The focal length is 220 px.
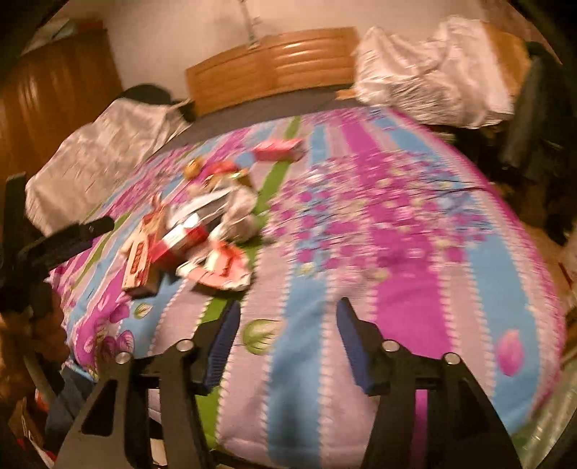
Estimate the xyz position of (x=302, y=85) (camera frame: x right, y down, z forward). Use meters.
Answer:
(0.107, -1.282, 1.427)

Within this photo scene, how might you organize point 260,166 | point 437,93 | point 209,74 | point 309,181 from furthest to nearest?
point 209,74, point 437,93, point 260,166, point 309,181

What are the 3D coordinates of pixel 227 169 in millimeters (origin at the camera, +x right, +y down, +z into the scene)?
(-124, -156, 422)

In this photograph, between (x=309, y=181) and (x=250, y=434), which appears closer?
(x=250, y=434)

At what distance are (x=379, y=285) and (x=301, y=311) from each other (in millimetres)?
82

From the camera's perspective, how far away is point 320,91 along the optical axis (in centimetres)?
124.1

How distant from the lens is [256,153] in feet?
1.753

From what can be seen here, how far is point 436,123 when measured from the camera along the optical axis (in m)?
0.826

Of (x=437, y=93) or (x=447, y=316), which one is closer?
(x=447, y=316)

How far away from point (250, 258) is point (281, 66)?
179.2cm

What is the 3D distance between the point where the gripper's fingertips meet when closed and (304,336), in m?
0.075

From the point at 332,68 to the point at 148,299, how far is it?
186.4cm

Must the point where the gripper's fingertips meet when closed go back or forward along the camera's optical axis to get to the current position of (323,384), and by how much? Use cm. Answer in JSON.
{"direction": "forward", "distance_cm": 2.4}

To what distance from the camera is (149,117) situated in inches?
48.93

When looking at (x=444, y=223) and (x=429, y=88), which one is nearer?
(x=444, y=223)

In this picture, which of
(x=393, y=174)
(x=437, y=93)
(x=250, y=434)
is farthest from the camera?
(x=437, y=93)

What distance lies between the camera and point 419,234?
9.39 inches

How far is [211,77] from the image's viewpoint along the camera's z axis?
1.442 m

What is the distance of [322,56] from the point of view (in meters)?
1.236

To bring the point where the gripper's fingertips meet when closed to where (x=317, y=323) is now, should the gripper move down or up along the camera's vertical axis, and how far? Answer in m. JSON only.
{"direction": "down", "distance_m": 0.035}

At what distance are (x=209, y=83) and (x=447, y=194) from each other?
204.9cm

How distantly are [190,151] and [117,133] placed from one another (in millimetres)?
1052

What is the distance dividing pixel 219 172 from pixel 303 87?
1.537m

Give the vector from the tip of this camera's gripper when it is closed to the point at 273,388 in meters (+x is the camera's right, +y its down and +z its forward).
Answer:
(-0.013, 0.082, 0.029)

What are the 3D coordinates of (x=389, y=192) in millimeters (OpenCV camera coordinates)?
(156, -84, 311)

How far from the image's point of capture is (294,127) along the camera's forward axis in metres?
0.712

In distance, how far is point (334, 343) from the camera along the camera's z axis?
178mm
